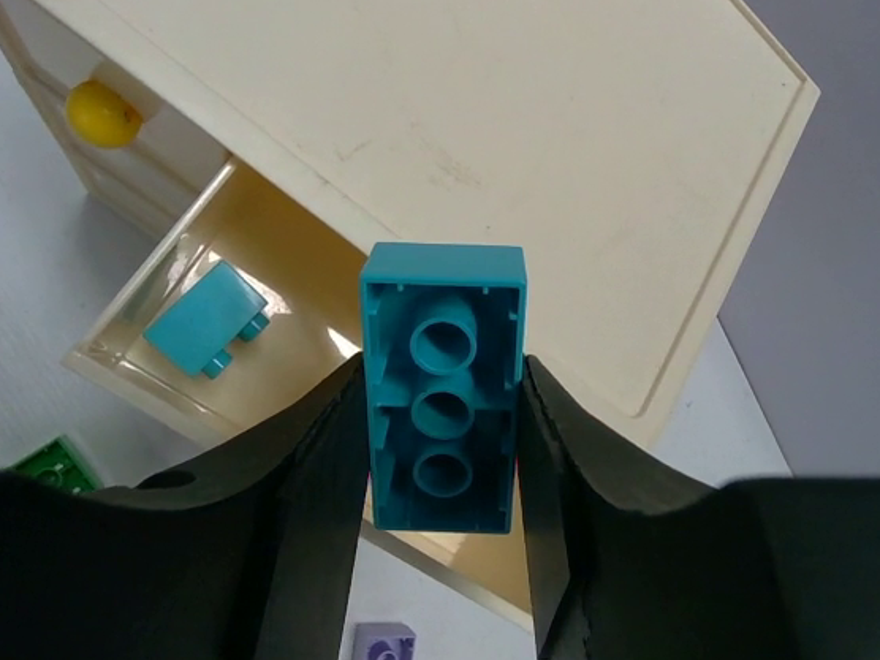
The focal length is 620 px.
The teal-blue lego @ <442, 304> stays put while the green lego @ <54, 464> is moved to it. Is that move closer to the camera or farther from the camera? -> closer
To end up at the teal-blue lego @ <442, 304>, should the green lego @ <54, 464> be nudged left or right? -> right
Up or down: where is the green lego @ <54, 464> in the image relative to the teal-blue lego @ <442, 304>? -> down
